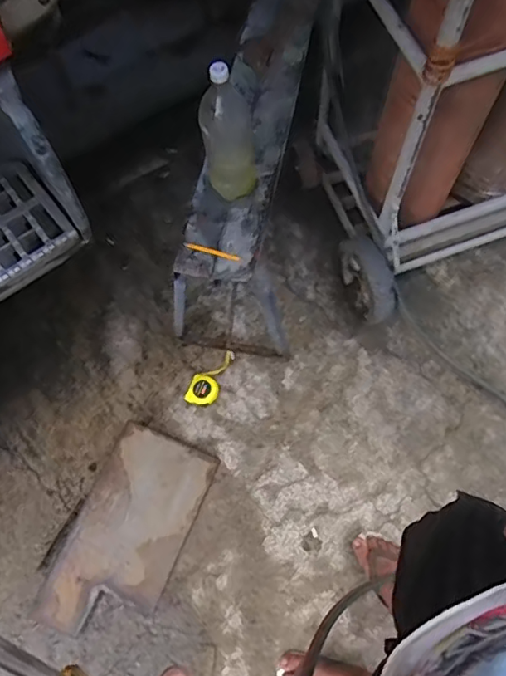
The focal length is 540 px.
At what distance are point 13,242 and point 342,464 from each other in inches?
35.80

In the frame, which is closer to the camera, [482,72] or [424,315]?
[482,72]

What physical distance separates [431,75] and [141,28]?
3.751 feet

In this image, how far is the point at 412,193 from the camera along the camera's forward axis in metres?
1.252

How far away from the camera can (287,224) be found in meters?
1.570

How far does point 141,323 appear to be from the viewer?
58.88 inches

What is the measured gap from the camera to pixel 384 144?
130.8 centimetres

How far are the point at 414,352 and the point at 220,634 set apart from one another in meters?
0.836

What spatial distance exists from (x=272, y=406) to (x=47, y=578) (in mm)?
676

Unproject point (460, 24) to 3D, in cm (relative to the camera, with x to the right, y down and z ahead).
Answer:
(30.1, -45.3, 78.1)

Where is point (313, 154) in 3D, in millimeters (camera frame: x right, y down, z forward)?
(174, -523, 1542)

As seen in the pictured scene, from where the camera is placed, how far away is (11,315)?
1.522 m

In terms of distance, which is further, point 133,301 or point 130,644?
point 133,301

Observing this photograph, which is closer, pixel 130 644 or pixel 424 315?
pixel 130 644

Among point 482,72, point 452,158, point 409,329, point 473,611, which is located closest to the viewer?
point 473,611

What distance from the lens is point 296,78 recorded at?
121.1 cm

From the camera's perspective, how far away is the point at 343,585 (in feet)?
4.100

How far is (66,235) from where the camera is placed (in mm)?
838

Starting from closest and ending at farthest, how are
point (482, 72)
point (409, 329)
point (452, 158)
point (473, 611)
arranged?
point (473, 611) < point (482, 72) < point (452, 158) < point (409, 329)

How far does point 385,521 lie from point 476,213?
821 millimetres

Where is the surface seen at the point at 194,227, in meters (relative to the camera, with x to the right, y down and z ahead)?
(-0.117, -0.222, 1.083)

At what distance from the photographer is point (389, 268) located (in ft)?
4.377

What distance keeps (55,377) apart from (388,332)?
902 millimetres
